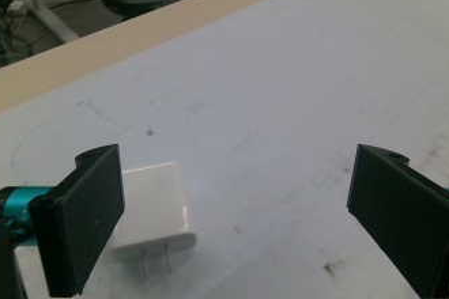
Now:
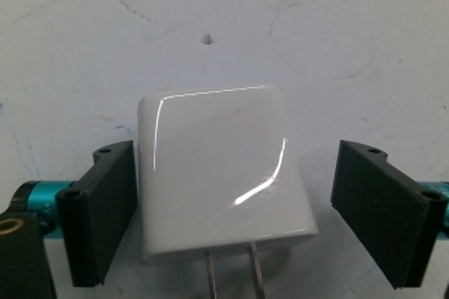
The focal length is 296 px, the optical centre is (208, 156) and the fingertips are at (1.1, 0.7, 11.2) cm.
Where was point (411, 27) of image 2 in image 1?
[273, 114]
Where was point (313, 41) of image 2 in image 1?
[213, 128]
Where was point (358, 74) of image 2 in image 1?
[239, 145]
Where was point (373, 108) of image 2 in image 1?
[246, 165]
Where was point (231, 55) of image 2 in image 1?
[164, 140]
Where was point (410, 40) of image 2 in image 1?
[271, 122]
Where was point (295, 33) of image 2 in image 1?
[203, 123]
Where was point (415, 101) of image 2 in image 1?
[271, 159]
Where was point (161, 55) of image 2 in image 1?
[121, 144]
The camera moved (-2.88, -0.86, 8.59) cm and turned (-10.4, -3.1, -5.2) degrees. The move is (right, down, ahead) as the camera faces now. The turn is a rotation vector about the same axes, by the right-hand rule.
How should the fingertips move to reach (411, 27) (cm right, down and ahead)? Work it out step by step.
In image 1: (273, 114)
Lens distortion: small
Corrected for the turn = (273, 114) rotated by (10.4, 3.1, 5.2) degrees = (299, 63)
Parallax in x = 299 - 411 = -112 px
Pixels from centre = 299 - 208 = 91 px
Depth = (focal length × move right - pixels from centre × move ahead) / parallax = (296 × (-2.88) - 91 × 8.59) / (-112) = (-852.48 - 781.69) / (-112) = -1634.17 / (-112) = 14.6 cm
Right of the camera ≈ 10.2 cm
Down from the camera ≈ -6.5 cm
From the fingertips = (right, down, depth) - fingertips = (10.2, -6.5, 14.6) - (1.1, 0.7, 11.2) = (9.1, -7.2, 3.4) cm
Is that point where the fingertips would close? no
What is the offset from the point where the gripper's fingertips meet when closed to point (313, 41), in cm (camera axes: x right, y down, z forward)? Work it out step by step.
In image 1: (213, 128)
Lens distortion: small
Corrected for the turn = (213, 128) rotated by (10.4, 3.1, 5.2) degrees = (235, 73)
Parallax in x = 235 - 313 = -78 px
Pixels from centre = 235 - 208 = 27 px
Depth = (focal length × move right - pixels from centre × move ahead) / parallax = (296 × (-2.88) - 27 × 8.59) / (-78) = (-852.48 - 231.93) / (-78) = -1084.41 / (-78) = 13.9 cm
Right of the camera = (x - centre x) × depth / focal length = (313 - 208) × 13.9 / 296 = 4.9 cm
Down from the camera = (y - centre y) × depth / focal length = (41 - 156) × 13.9 / 296 = -5.4 cm
From the fingertips = (right, down, depth) - fingertips = (4.9, -5.4, 13.9) - (1.1, 0.7, 11.2) = (3.8, -6.1, 2.7) cm
Is that point where the fingertips would close? no
